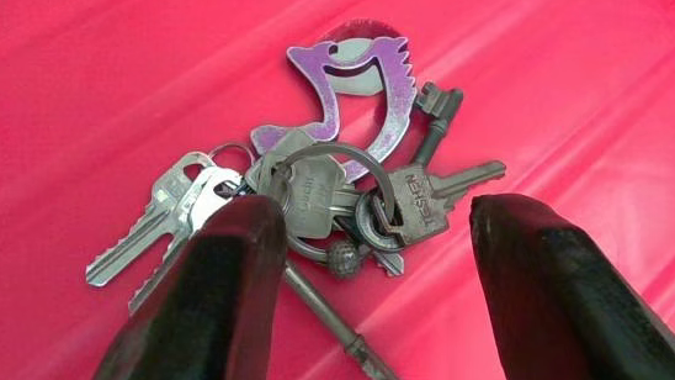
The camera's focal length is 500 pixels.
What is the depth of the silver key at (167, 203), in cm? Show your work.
Actual size ≈ 4.4 cm
Endpoints: (102, 286), (206, 155)
Apparent size = √((206 - 102)² + (286 - 155)²) = 167 px
Distance = focal length · actual size / apparent size = 500 · 4.4 / 167 = 13.2 cm
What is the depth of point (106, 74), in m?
0.155
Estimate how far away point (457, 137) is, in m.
0.160
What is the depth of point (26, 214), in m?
0.138
